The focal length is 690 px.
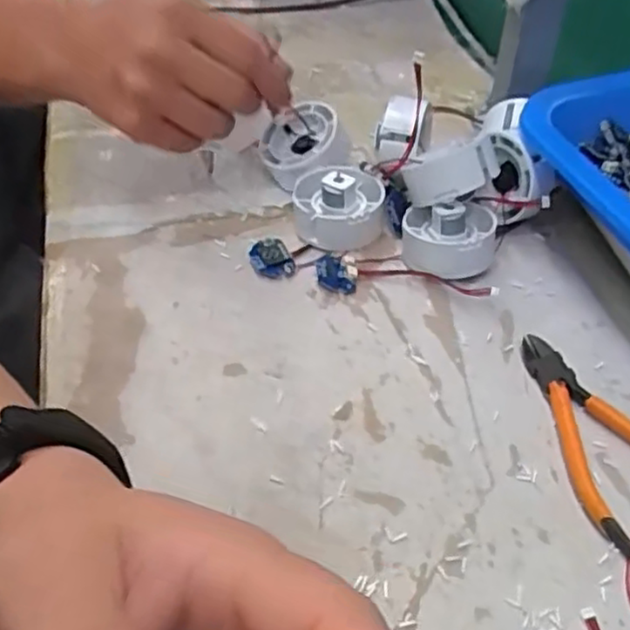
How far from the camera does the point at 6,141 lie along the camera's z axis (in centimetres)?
84.7

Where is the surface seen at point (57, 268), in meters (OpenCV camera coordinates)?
(-0.141, -0.023, 0.415)

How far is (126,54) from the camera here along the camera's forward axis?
399 millimetres

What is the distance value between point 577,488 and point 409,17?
50.2cm

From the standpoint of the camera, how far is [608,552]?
10.93 inches

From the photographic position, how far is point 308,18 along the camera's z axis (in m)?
0.661

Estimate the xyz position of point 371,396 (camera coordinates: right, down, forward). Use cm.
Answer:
(2.9, 4.2, 34.6)

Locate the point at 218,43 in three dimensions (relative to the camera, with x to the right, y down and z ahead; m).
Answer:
(-0.049, -0.144, 0.404)

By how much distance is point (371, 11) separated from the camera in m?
0.664

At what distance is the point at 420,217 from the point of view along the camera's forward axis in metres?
0.415

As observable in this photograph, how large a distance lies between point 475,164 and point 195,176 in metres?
0.192

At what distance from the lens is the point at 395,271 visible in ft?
1.346

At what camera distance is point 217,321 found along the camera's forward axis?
0.386 m

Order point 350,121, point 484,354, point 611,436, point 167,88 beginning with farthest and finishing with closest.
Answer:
point 350,121, point 167,88, point 484,354, point 611,436

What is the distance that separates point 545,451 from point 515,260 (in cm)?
14.4

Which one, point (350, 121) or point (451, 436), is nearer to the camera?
point (451, 436)

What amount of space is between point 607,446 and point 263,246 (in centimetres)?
22.5

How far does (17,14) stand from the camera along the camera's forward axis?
42.2 centimetres

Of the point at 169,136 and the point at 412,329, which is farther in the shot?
the point at 169,136

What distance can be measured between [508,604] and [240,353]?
0.609 ft

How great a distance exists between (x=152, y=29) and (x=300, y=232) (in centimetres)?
12.8

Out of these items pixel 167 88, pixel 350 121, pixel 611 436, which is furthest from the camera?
pixel 350 121

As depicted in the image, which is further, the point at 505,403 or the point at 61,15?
the point at 61,15
